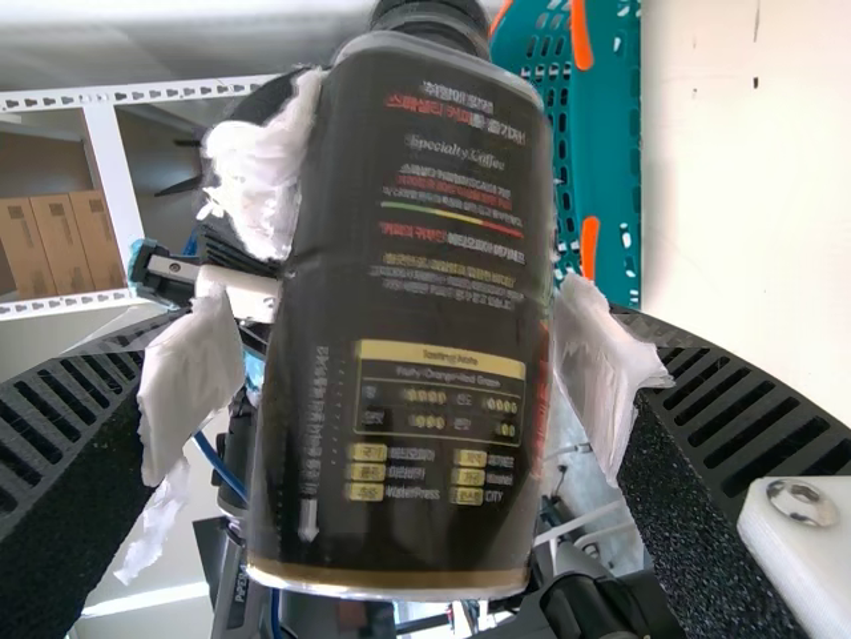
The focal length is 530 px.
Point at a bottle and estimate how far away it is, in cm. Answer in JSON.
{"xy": [406, 321], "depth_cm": 8.7}
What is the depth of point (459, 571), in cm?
8.5
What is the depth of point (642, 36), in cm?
45.1
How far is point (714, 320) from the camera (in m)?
0.41
